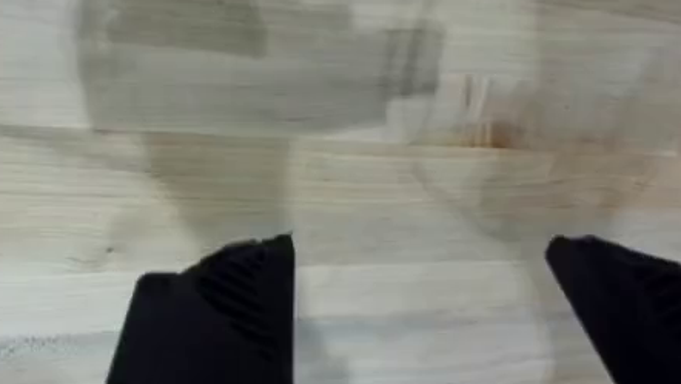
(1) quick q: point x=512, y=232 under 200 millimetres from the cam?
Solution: nope
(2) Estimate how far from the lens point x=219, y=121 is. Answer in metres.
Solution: Around 0.30 metres.
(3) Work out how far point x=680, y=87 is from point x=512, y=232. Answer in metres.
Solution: Straight line: 0.15 metres.
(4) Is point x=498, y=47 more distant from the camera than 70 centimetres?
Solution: nope
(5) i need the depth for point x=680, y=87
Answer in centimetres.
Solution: 41 centimetres, roughly.
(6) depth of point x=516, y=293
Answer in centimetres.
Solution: It's roughly 46 centimetres from the lens.
